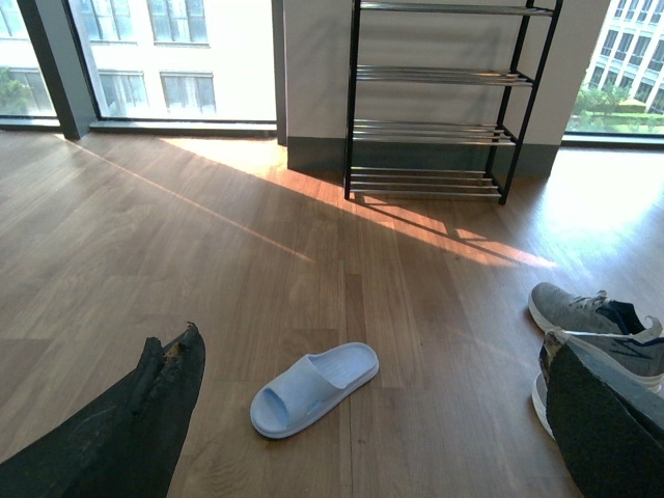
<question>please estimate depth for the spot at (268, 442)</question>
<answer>Approximately 59.9 centimetres.</answer>
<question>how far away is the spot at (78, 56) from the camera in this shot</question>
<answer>Around 152.1 centimetres.</answer>
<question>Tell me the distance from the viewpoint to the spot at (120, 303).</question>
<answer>82.7 centimetres, roughly.</answer>
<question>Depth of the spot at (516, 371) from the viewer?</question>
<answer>71.4 centimetres from the camera.</answer>
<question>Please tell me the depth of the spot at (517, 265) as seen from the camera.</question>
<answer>Looks like 97.4 centimetres.</answer>
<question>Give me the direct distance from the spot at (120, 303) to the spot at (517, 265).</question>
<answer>Around 87.7 centimetres, point to point.</answer>
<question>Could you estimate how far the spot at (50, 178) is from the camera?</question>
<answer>I'd estimate 131.5 centimetres.</answer>
